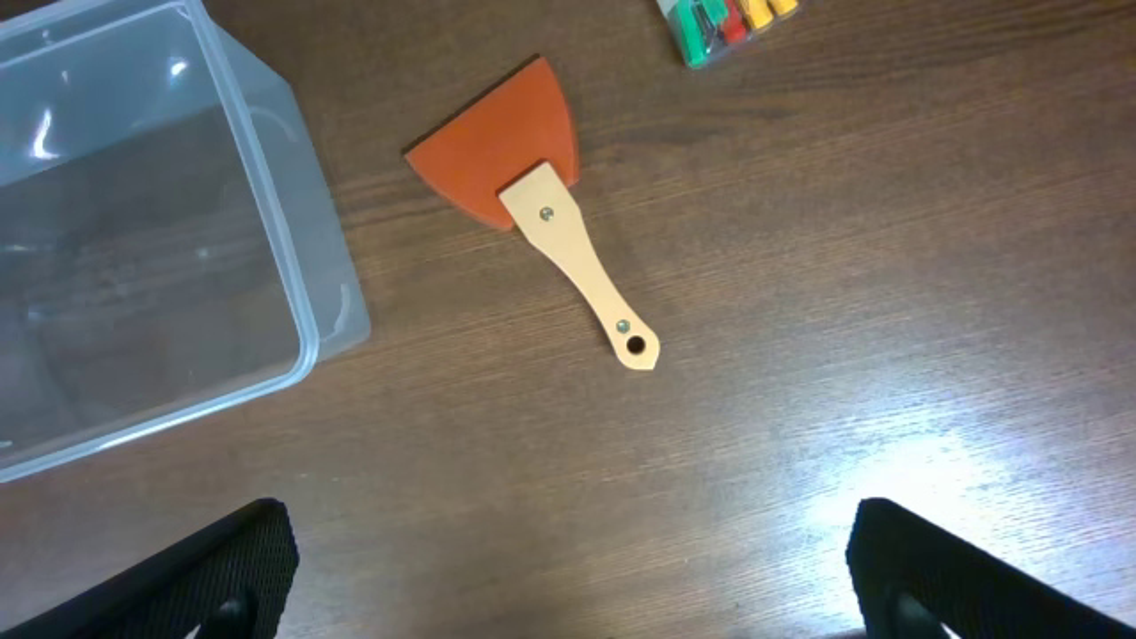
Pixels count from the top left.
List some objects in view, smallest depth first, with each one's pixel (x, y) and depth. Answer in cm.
1. orange scraper: [510, 158]; 32.8 cm
2. clear plastic bin: [173, 251]; 35.2 cm

